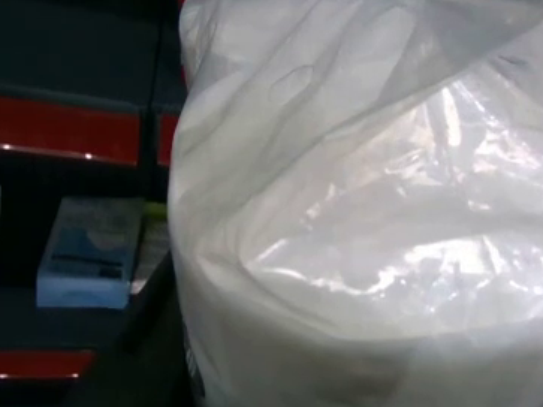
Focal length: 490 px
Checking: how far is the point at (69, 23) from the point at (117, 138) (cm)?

Around 12.8 cm, point to point.

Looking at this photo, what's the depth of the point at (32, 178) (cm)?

About 80.4 cm.

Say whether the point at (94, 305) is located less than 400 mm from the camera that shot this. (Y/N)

N

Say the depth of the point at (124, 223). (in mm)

It's about 783 mm away.

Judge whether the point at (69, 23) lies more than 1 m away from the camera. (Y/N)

N

